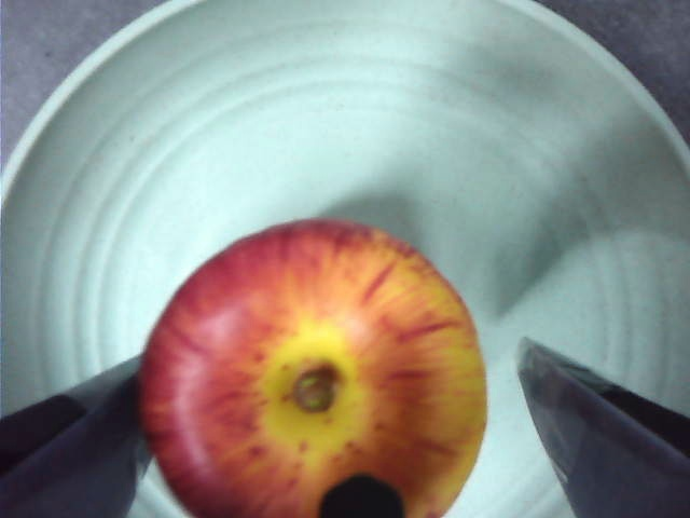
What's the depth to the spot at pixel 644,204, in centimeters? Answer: 13.7 centimeters.
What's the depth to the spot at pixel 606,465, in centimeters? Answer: 9.7 centimeters.
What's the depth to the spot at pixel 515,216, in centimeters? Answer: 14.6 centimeters.
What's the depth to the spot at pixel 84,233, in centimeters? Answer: 13.1 centimeters.
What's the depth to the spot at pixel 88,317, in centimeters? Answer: 13.8 centimeters.
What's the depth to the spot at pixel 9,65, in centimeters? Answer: 14.4 centimeters.
